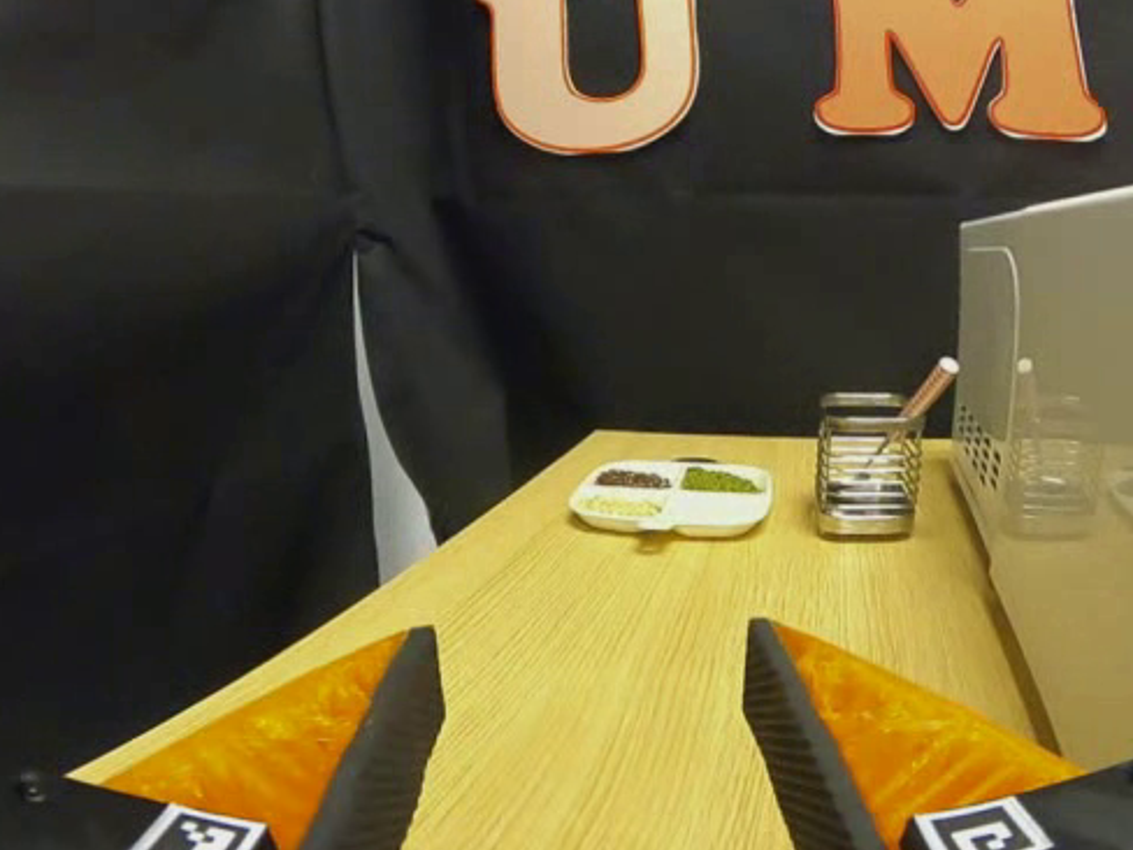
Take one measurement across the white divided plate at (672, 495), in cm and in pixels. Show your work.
Actual span ≈ 16.4 cm
Edge pixels: (569, 498), (771, 498)
Apparent span = 771 − 569 = 202 px
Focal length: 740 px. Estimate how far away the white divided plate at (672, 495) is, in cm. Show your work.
Distance = focal length × actual span ÷ apparent span = 740 × 16.4 ÷ 202 = 60.1 cm
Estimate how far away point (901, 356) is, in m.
0.830
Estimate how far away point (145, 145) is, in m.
0.677
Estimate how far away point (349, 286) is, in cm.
99.2
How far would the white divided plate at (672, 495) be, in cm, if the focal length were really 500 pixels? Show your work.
Distance = focal length × actual span ÷ apparent span = 500 × 16.4 ÷ 202 = 40.6 cm
